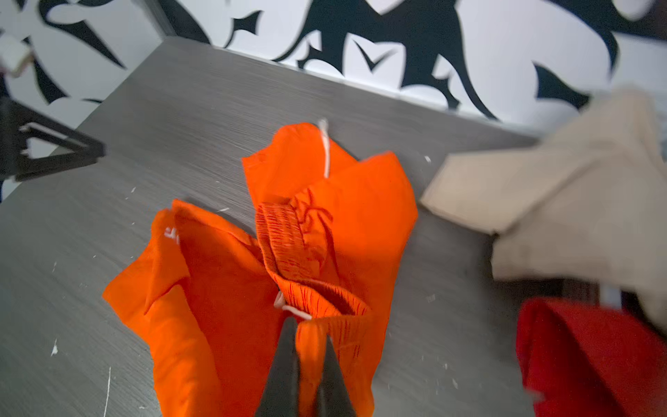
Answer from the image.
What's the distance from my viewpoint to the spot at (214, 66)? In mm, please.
557 mm
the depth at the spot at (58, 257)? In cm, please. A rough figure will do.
40 cm
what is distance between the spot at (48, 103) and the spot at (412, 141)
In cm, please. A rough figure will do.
77 cm
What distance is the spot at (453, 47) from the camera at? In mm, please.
371 mm
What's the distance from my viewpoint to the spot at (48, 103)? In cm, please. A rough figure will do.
51 cm
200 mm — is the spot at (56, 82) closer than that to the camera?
No
